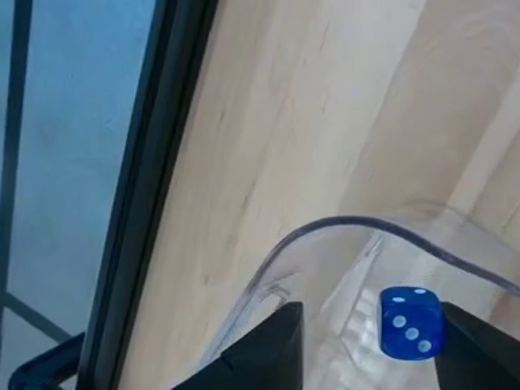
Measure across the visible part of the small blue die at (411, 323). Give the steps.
Real span ≈ 1.7 cm
Endpoints: (411, 287), (411, 359)
Apparent span = 359 − 287 = 72 px
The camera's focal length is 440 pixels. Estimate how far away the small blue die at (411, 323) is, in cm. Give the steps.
Depth = focal length × real span / apparent span = 440 × 1.7 / 72 = 10.4 cm
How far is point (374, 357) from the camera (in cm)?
23.2
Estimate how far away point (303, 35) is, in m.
0.21
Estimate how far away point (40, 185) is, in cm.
146.2
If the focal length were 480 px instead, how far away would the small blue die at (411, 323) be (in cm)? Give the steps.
Depth = focal length × real span / apparent span = 480 × 1.7 / 72 = 11.3 cm
